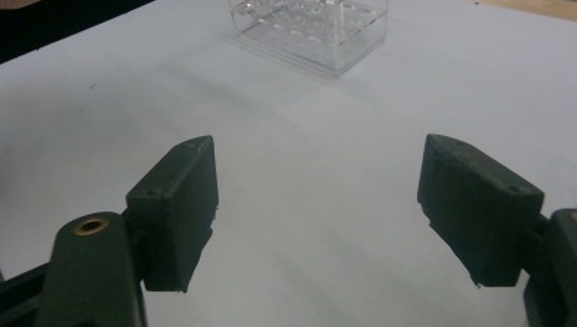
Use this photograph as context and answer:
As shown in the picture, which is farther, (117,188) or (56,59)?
(56,59)

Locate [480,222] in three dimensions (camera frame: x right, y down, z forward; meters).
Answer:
(0.047, 0.014, 0.077)

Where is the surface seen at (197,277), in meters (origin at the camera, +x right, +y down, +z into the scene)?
(-0.053, 0.066, 0.189)

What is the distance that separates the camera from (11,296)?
62 millimetres

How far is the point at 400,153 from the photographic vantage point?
232 mm

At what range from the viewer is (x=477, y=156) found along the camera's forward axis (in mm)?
86

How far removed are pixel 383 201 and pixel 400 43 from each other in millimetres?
201

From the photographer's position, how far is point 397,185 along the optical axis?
0.702ft

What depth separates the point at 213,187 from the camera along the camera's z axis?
0.098 meters

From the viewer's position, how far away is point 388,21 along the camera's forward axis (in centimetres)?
36.4

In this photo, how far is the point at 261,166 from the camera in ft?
0.788

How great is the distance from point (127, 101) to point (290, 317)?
260 millimetres

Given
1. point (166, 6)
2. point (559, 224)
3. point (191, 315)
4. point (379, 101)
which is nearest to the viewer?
point (559, 224)

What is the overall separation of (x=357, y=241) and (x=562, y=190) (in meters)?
0.134

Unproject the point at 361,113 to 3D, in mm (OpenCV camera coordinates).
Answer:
(61, -42, 266)

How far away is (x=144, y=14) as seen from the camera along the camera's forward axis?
1.519 ft

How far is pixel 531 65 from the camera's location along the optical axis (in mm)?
279

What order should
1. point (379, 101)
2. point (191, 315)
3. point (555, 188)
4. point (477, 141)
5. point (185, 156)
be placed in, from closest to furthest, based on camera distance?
point (185, 156) < point (191, 315) < point (555, 188) < point (477, 141) < point (379, 101)

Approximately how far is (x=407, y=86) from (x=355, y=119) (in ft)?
0.206

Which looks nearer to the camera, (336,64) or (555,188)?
(555,188)

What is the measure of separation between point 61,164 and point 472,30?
0.411 m

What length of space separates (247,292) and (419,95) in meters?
0.209

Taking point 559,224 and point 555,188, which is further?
point 555,188
